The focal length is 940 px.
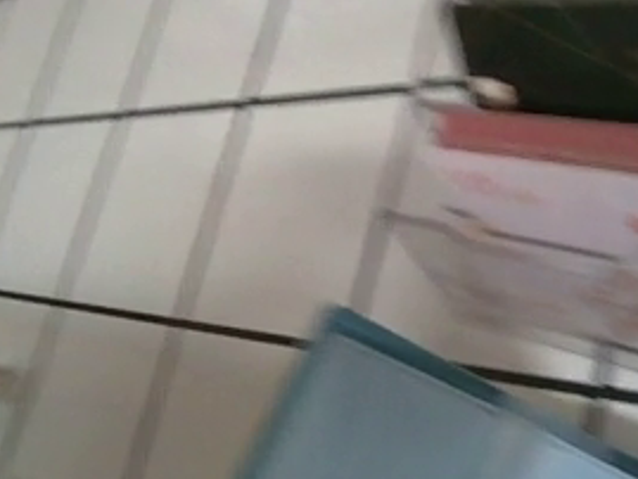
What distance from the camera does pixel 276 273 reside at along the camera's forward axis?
0.367 metres

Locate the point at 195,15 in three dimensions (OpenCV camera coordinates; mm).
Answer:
(-60, -111, 477)

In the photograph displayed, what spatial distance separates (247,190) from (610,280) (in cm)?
19.7

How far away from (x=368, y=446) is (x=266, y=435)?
2.6 cm

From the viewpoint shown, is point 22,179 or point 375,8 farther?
point 22,179

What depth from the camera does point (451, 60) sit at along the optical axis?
33.7 cm

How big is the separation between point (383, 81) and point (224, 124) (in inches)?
3.69

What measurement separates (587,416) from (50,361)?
0.289 meters

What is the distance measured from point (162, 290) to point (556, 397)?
0.206m

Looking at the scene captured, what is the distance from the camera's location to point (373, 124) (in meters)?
0.355

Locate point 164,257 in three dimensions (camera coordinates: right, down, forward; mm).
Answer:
(-67, 8, 424)

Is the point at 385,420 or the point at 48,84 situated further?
the point at 48,84

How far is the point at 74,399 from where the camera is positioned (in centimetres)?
43.5

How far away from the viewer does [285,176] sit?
0.382 meters

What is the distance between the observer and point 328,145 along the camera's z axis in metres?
0.370

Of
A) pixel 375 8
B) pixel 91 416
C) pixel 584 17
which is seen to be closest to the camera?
pixel 584 17

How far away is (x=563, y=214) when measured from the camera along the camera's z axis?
0.230m

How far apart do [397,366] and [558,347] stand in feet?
0.185

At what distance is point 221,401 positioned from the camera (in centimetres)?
36.4

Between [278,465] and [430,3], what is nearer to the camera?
[278,465]

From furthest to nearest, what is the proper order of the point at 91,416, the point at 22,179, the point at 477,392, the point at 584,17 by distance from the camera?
the point at 22,179 > the point at 91,416 > the point at 477,392 > the point at 584,17

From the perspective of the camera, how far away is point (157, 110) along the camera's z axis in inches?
18.53

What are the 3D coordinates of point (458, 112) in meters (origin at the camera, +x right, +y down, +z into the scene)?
(0.038, -0.034, 0.252)
